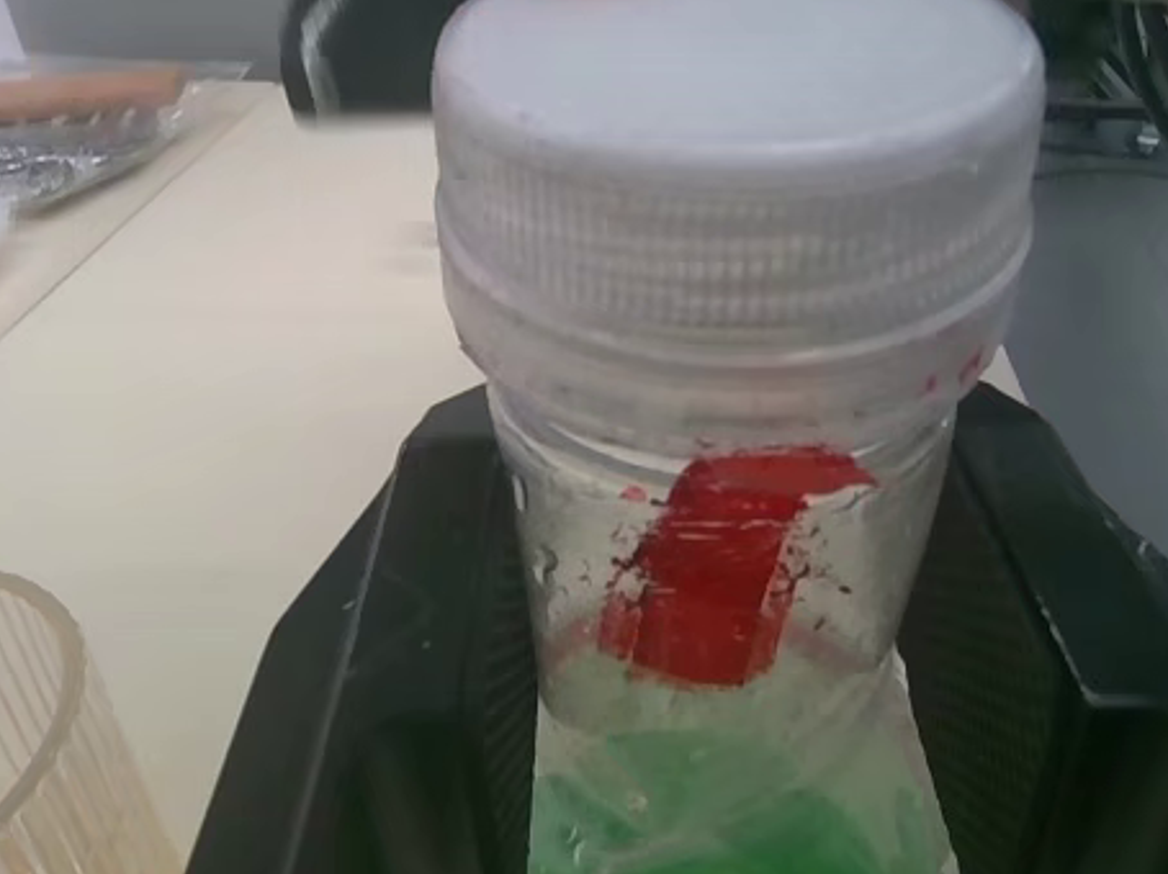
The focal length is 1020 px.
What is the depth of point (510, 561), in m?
0.067
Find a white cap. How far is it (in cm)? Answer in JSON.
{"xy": [737, 188], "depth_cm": 5.0}
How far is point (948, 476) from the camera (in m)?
0.069
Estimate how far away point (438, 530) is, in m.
0.066
